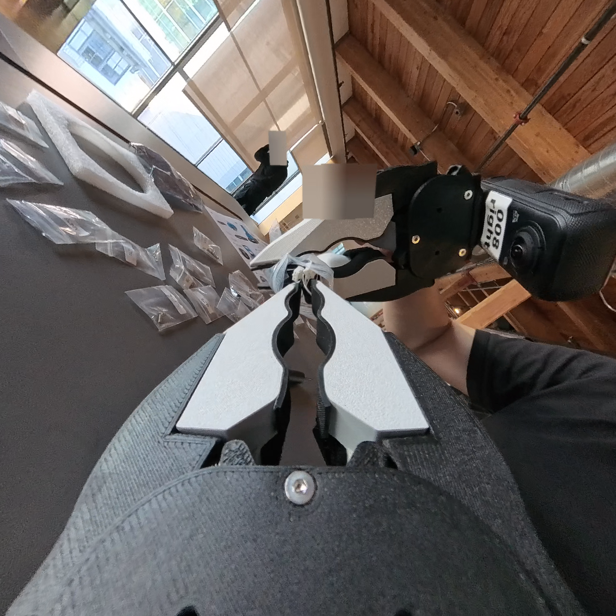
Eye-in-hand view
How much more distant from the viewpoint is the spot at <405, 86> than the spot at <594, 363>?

I'd say 325.3cm.

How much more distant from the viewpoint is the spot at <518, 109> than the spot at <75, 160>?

I'd say 207.3cm.

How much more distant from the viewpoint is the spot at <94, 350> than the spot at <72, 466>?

I'd say 4.1cm.

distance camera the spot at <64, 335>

About 14.3cm.

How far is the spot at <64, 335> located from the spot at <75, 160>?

~20.5cm

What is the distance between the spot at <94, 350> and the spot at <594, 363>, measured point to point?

It comes to 52.3cm.

